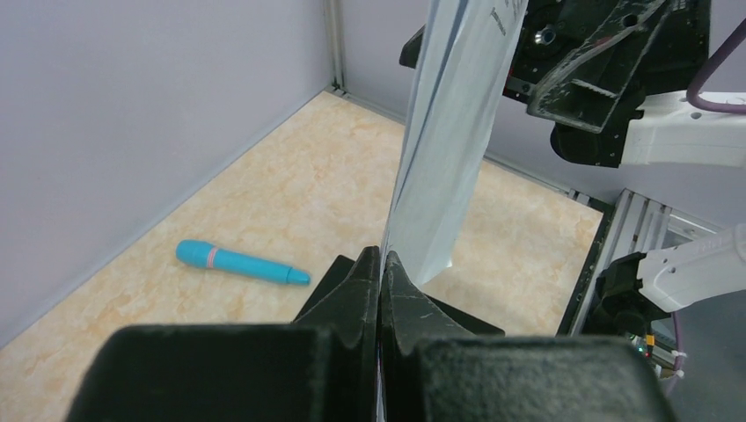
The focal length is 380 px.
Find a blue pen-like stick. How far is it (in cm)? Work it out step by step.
Location: (239, 262)
Edge pixels: (176, 249), (310, 276)
Size in the image = sqrt((310 - 176)**2 + (276 - 249)**2) = 137 px
Physical size ~ 23.4 cm
Distance from the camera = focal length * physical size / size in the image = 380 * 23.4 / 137 = 64.9 cm
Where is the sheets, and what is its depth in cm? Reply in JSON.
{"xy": [444, 149], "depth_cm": 17.8}
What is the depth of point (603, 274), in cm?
58.1
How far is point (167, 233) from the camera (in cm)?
71.2
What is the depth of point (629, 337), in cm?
52.5
